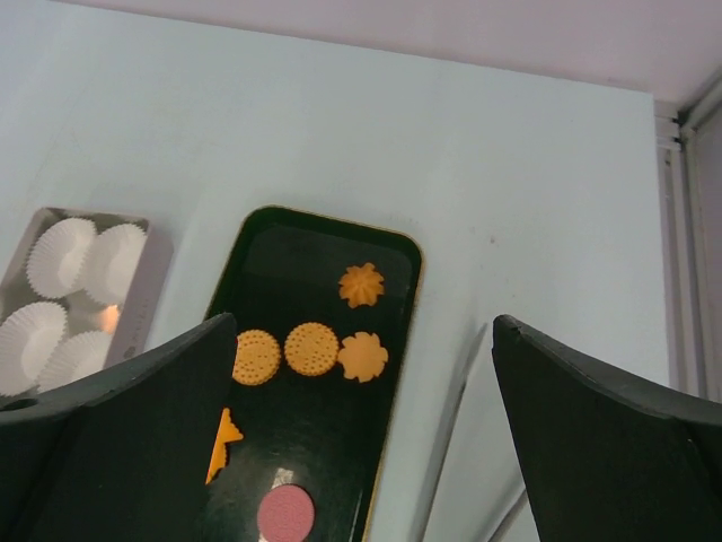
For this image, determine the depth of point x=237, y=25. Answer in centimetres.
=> 56.1cm
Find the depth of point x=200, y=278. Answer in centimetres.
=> 43.1cm
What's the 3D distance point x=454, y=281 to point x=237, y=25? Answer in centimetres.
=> 43.2cm
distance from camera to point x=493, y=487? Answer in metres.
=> 0.360m
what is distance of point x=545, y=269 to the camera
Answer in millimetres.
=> 434mm
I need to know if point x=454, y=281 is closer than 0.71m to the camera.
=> Yes
